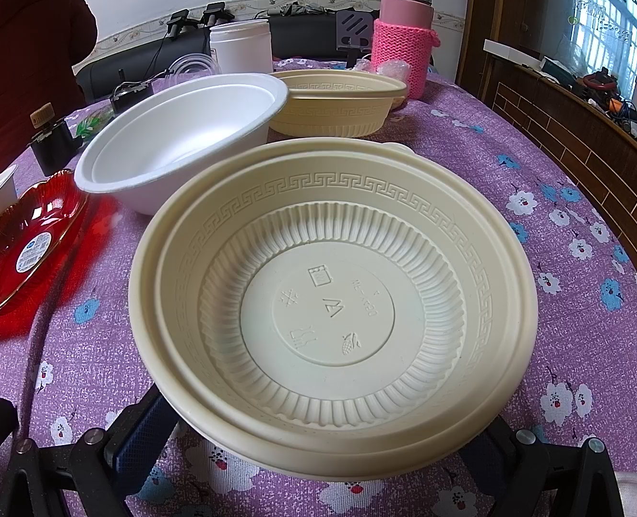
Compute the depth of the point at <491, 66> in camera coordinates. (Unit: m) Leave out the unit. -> 0.915
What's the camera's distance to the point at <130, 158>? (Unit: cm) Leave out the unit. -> 18.8
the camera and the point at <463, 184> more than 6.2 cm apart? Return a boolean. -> true
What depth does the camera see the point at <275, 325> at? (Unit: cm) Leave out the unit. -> 12.5
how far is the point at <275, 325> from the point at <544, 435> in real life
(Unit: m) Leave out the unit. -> 0.141
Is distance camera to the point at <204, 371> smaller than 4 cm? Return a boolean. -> false
